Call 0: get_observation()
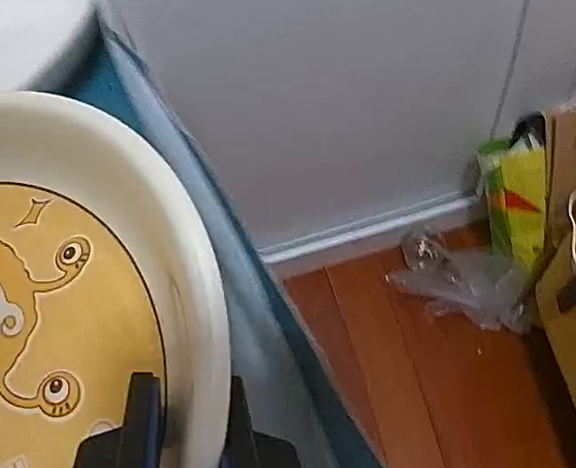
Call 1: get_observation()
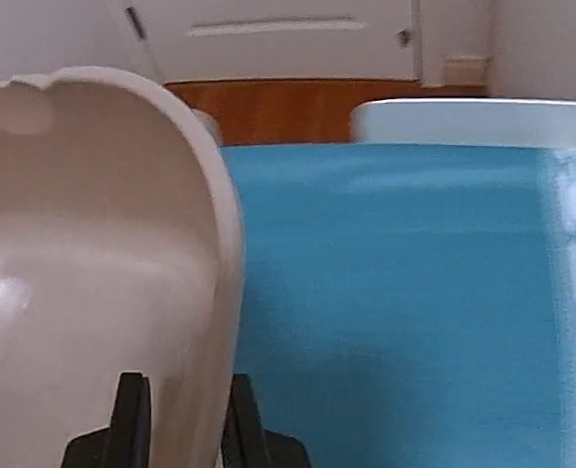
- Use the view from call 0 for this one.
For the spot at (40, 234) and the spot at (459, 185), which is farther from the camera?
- The spot at (459, 185), I'd say.
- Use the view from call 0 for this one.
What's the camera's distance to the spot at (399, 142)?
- The depth is 79.8 cm.
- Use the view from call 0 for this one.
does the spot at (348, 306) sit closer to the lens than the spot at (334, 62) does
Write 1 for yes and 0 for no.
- 0
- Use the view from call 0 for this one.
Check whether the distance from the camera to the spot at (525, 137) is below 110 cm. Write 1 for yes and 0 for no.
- 1
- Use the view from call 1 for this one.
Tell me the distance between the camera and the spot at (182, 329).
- The depth is 14.6 cm.
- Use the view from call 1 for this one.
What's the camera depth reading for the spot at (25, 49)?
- The depth is 100.1 cm.
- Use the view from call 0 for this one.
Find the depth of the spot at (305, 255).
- 94.7 cm.
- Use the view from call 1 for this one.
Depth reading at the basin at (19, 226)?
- The camera is 15.6 cm from the basin at (19, 226).
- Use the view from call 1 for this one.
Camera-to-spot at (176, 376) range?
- Roughly 14.1 cm from the viewpoint.
